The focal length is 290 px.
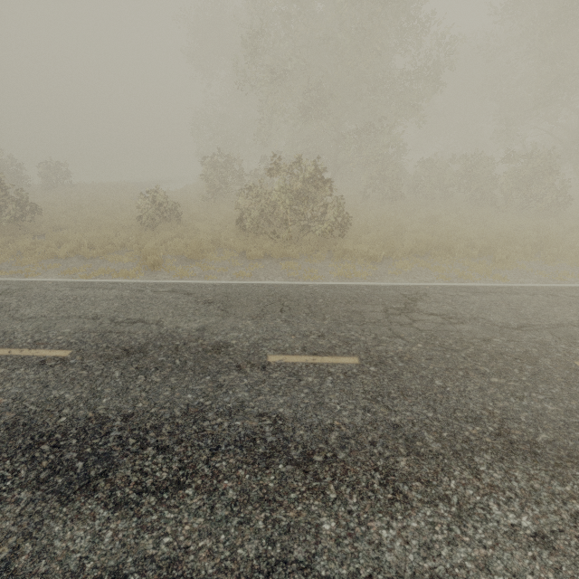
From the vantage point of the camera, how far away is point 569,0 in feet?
47.0

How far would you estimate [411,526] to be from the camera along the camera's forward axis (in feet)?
10.8

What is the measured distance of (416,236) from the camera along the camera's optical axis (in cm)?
1255

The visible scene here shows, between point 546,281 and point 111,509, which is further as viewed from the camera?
point 546,281

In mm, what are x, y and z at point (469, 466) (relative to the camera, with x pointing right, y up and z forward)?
(2402, -2354, 3854)

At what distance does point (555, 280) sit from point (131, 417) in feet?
39.9

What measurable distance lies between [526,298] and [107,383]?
1009 cm

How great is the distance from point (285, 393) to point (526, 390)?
162 inches

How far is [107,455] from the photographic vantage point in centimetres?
405

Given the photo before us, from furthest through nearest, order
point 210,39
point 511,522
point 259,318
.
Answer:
1. point 210,39
2. point 259,318
3. point 511,522

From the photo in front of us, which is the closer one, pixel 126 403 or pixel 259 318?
pixel 126 403

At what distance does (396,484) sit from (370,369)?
6.56 feet

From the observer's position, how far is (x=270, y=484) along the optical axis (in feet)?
12.1

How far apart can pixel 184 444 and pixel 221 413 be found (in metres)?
0.66

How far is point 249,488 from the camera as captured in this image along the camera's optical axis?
12.0 feet

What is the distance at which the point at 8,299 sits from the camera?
8047 mm

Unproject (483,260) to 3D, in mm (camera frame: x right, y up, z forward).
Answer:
(6813, 1032, 10164)

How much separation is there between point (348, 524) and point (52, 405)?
4890mm

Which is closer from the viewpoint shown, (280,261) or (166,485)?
(166,485)

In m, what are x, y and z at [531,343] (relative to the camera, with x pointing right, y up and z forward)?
(5.05, -1.12, 6.04)

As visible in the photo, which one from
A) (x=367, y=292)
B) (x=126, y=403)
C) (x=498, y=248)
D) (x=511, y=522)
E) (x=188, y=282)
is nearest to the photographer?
(x=511, y=522)

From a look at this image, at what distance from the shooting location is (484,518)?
335 cm

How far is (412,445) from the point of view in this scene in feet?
13.5
